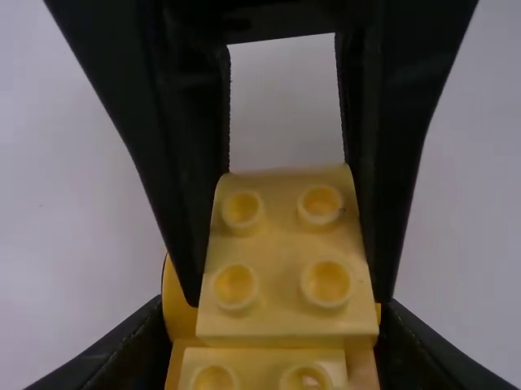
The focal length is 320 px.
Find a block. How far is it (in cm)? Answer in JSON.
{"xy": [286, 280], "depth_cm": 6.0}
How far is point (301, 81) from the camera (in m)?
0.186
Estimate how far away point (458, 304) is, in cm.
10.4
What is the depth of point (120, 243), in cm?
12.9
